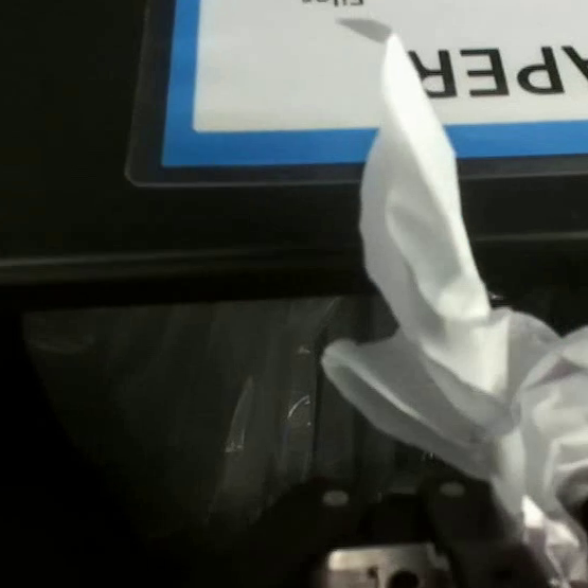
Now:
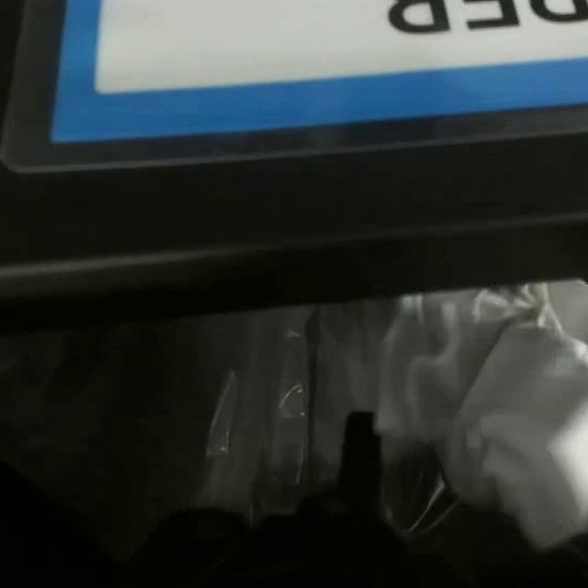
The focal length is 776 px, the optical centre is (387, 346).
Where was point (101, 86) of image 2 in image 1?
[197, 126]
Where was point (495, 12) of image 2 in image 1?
[491, 84]
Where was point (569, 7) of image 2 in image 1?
[546, 83]
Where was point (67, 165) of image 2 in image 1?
[173, 183]
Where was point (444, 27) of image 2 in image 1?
[452, 93]
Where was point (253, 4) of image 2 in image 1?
[311, 71]
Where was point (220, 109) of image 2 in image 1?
[286, 147]
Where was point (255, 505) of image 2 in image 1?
[261, 508]
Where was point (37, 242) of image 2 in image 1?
[152, 237]
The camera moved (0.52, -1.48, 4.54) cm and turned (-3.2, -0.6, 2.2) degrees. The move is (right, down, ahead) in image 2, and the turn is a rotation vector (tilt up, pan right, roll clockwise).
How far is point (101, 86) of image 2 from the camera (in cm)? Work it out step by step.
Same point in image 1: (197, 126)
Lens distortion: small
Without the rotation = (197, 126) rotated by (3.2, 0.6, -2.2) degrees = (193, 87)
Disparity in x = 193 − 101 = 92 px
Pixels from centre = 193 − 387 = -194 px
Depth = (focal length × move right − pixels from centre × move ahead) ÷ disparity = (776 × 0.52 − (-194) × 4.54) ÷ 92 = (403.52 − (-880.76)) ÷ 92 = 1284.28 ÷ 92 = 14.0 cm
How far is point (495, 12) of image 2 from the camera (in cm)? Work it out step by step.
Same point in image 1: (491, 84)
Lens distortion: small
Without the rotation = (491, 84) rotated by (3.2, 0.6, -2.2) degrees = (490, 30)
Disparity in y = 30 − 12 = 18 px
Pixels from centre = 30 − 346 = -316 px
Depth = (focal length × move down − pixels from centre × move ahead) ÷ disparity = (776 × (-1.48) − (-316) × 4.54) ÷ 18 = (-1148.48 − (-1434.64)) ÷ 18 = 286.16 ÷ 18 = 15.9 cm
